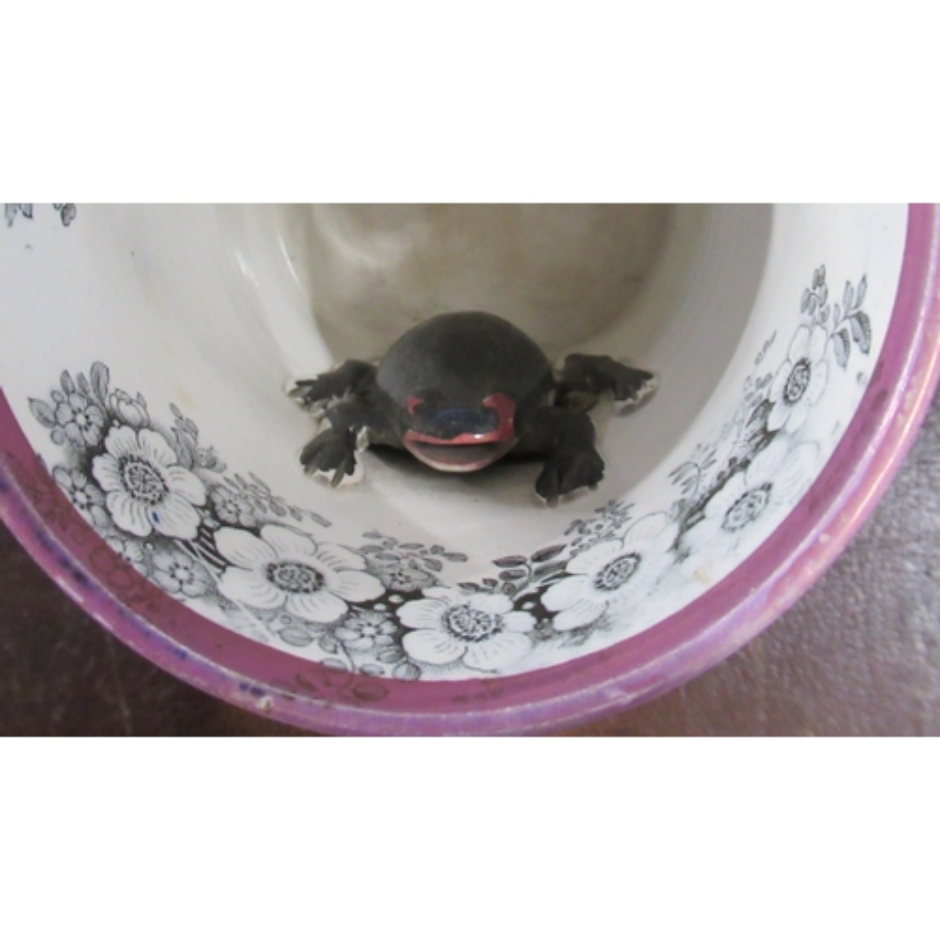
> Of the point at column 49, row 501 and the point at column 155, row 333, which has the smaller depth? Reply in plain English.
In this photo, of the point at column 49, row 501 and the point at column 155, row 333, the one closer to the camera is the point at column 49, row 501.
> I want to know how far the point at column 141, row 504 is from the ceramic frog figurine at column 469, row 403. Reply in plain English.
The estimated distance from the ceramic frog figurine at column 469, row 403 to the point at column 141, row 504 is 8 centimetres.
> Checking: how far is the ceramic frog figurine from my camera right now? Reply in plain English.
In camera coordinates, the ceramic frog figurine has a depth of 31 centimetres.
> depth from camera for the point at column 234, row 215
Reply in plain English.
The camera sees the point at column 234, row 215 at a depth of 34 centimetres.
